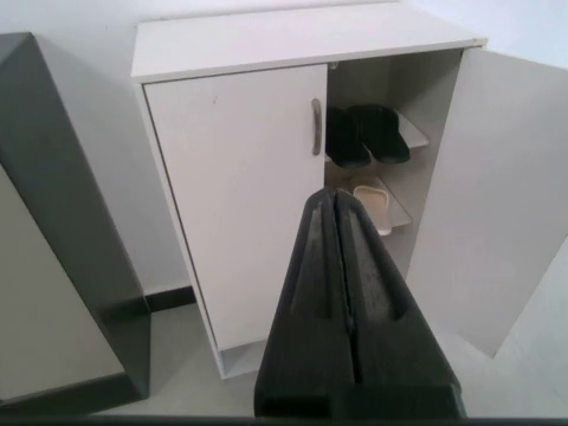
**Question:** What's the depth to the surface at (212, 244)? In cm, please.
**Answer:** Estimated at 64.9 centimetres.

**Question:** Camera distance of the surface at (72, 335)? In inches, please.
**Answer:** Its depth is about 27.7 inches.

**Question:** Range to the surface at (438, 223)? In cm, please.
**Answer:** Maybe 72.7 centimetres.

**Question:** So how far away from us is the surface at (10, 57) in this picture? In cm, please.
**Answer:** The depth is 55.3 centimetres.

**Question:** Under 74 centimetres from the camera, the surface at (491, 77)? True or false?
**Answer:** True.

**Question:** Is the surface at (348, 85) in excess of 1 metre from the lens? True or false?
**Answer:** False.

